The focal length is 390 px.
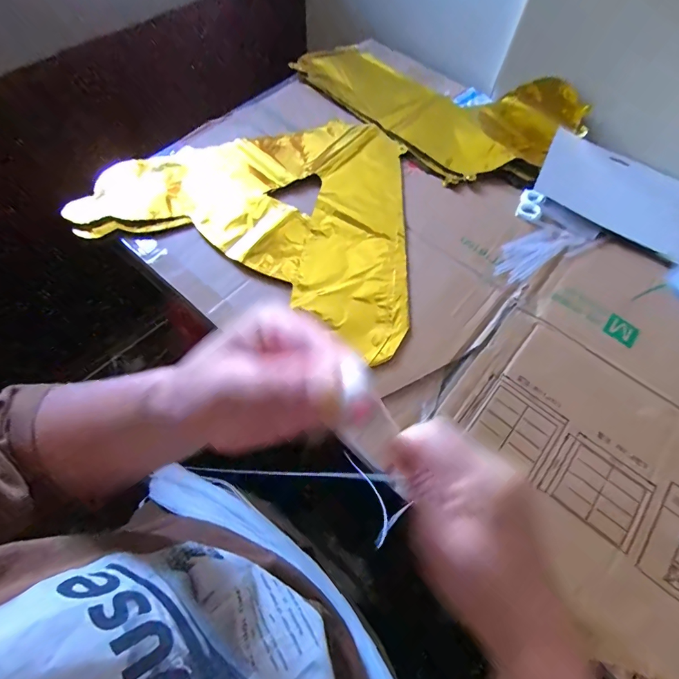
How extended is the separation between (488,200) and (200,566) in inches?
20.35

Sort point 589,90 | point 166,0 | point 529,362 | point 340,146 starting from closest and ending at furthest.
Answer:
point 529,362
point 340,146
point 589,90
point 166,0

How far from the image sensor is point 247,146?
51.3 centimetres

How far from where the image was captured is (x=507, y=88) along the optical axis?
0.634m

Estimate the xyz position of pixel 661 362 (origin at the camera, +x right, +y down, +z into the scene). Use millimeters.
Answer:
(345, 25, 419)

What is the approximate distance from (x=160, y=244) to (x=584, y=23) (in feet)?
2.178

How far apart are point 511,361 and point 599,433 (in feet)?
0.340

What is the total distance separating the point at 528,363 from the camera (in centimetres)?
40.9

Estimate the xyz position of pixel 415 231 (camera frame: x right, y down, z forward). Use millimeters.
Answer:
(94, -134, 484)

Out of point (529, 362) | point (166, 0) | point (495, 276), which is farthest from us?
point (166, 0)

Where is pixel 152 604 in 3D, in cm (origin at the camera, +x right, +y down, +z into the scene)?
(-10.4, 14.8, 21.8)

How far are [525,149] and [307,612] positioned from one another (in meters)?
0.620

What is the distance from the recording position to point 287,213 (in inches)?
18.69

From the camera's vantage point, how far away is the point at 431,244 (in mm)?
477

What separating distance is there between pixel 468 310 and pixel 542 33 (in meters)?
0.470

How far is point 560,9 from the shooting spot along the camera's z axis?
0.556 m

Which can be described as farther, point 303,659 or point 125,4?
point 125,4

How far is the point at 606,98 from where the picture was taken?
1.966 feet

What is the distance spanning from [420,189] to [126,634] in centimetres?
52.2

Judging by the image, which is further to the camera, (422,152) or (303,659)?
(422,152)

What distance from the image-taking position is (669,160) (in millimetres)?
592

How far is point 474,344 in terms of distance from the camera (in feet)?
1.371

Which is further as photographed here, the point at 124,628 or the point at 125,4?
the point at 125,4
